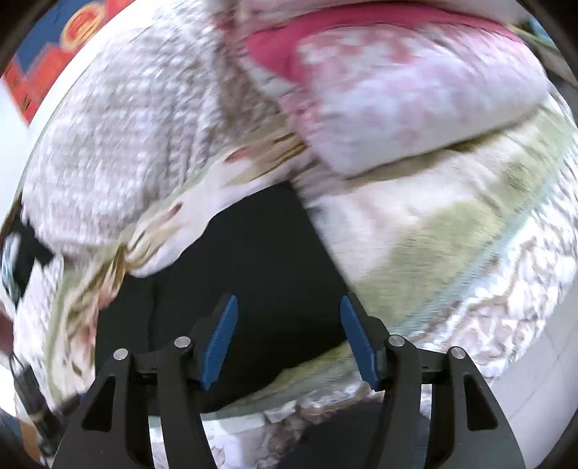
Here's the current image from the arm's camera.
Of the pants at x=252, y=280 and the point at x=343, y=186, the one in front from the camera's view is the pants at x=252, y=280.
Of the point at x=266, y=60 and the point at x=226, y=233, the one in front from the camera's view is the point at x=226, y=233.
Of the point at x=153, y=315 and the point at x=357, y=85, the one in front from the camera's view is the point at x=357, y=85.
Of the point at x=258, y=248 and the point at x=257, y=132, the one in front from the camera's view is the point at x=258, y=248.
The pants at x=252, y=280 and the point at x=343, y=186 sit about 13.6 centimeters from each other.
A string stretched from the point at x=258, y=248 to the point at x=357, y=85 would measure 15.5 centimeters.
